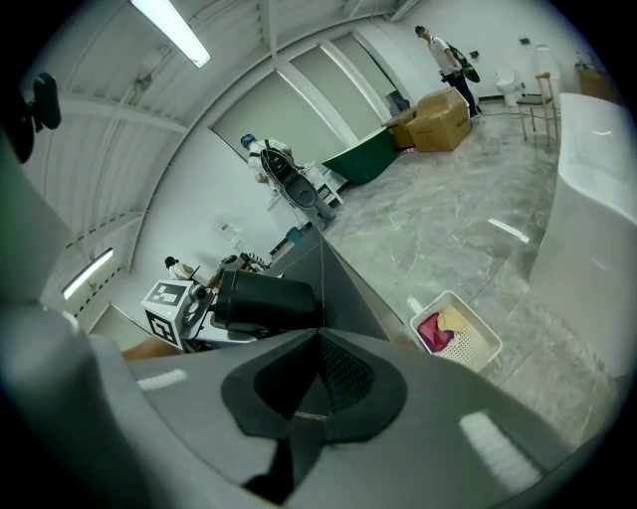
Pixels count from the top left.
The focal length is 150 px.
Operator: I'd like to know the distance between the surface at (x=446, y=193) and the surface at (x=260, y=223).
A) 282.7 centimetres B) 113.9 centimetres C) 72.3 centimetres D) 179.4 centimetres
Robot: A) 282.7 centimetres
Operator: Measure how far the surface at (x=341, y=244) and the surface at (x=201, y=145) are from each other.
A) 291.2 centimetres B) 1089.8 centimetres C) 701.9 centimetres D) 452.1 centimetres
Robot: A) 291.2 centimetres
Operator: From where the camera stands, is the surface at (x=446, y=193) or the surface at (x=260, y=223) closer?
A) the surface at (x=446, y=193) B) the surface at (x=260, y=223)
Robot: A) the surface at (x=446, y=193)
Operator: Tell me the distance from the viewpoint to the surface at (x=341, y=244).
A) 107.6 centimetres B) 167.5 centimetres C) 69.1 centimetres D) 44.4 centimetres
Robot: B) 167.5 centimetres
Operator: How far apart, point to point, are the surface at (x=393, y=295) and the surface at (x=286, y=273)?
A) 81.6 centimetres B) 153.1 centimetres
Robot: A) 81.6 centimetres
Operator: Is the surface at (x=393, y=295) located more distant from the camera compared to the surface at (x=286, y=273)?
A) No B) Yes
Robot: B) Yes
